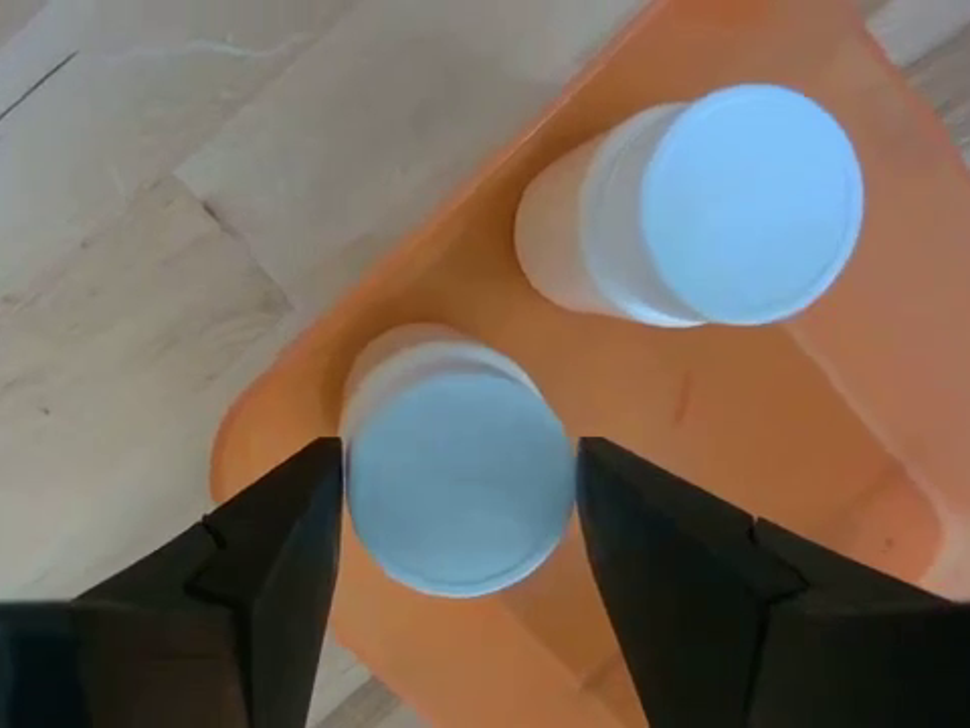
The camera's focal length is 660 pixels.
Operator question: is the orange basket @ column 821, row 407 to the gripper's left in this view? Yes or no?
No
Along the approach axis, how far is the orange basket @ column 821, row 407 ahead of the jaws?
6.9 cm
